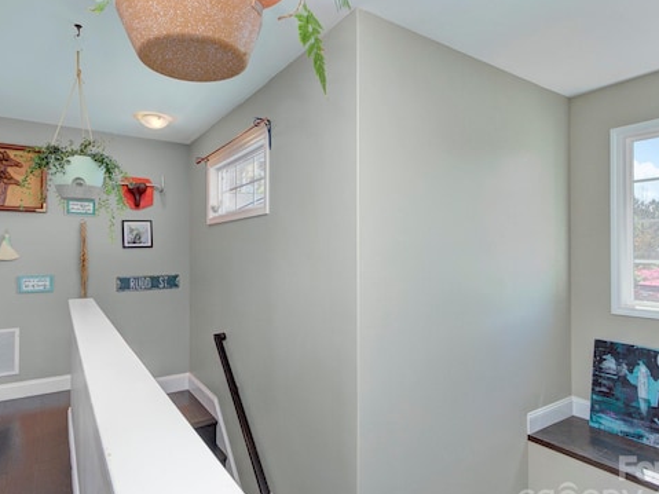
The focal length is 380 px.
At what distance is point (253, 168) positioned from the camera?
9.12 feet

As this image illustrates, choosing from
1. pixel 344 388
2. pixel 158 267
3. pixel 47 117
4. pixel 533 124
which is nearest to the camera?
pixel 344 388

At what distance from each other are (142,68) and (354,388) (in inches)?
86.4

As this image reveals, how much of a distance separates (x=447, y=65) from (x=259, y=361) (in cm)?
210

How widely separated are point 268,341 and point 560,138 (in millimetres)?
2409

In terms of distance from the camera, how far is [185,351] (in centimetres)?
387

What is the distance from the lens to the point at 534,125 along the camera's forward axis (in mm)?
2475

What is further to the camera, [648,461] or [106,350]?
[648,461]

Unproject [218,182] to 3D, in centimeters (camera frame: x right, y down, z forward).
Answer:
(-100, -58, 337)

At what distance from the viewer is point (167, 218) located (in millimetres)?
3800

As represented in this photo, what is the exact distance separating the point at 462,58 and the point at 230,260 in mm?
2097

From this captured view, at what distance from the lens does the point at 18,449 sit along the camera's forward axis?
8.07ft

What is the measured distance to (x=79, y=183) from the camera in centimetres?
206

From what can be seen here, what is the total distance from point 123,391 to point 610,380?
2821 mm

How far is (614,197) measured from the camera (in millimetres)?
2491

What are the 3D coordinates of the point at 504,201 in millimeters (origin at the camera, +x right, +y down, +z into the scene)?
(1044, -274, 2298)

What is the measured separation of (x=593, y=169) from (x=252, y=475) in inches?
122

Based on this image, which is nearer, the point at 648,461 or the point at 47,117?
the point at 648,461

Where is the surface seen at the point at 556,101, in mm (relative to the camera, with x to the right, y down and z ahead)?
(1548, -999, 2625)

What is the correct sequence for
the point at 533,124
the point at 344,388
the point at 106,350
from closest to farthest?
the point at 106,350, the point at 344,388, the point at 533,124

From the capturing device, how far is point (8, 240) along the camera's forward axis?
3102 millimetres

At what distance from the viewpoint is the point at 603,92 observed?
2.55 m

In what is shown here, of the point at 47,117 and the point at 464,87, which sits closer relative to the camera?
the point at 464,87
